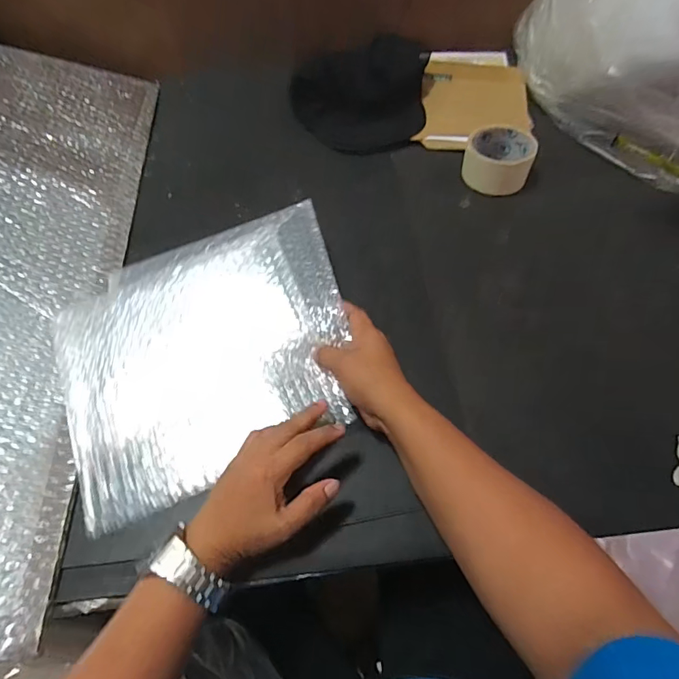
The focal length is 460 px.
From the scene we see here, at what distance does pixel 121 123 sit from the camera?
695 millimetres

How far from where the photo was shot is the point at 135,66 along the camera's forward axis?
2.501 feet

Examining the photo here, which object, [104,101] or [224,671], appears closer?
[224,671]

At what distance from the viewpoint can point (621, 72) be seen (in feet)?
1.775

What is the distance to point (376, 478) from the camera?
40.8 centimetres

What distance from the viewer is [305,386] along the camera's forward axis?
1.437 feet

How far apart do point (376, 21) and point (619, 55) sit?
385 mm

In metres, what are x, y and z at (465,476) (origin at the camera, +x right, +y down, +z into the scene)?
(0.090, 0.098, 0.326)

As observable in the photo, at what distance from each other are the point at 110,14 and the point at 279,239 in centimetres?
54.6

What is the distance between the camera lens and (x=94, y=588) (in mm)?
373

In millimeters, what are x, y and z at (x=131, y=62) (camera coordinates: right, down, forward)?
(-345, -460, 758)

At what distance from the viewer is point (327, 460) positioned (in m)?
0.415

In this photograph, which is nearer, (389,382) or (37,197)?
(389,382)

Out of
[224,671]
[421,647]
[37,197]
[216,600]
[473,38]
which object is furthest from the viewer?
[473,38]

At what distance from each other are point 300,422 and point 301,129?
47.2 cm

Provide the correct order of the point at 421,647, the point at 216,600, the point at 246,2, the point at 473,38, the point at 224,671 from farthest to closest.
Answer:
the point at 473,38 > the point at 246,2 > the point at 421,647 > the point at 224,671 > the point at 216,600

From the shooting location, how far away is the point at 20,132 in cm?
62.0

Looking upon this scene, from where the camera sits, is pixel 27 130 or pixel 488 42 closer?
pixel 27 130

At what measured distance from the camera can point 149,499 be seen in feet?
1.340

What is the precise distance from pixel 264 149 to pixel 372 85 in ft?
0.579

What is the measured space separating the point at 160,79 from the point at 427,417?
29.27 inches

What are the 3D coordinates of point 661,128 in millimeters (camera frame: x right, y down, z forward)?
(432, -282, 613)

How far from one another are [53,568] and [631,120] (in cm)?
84.4
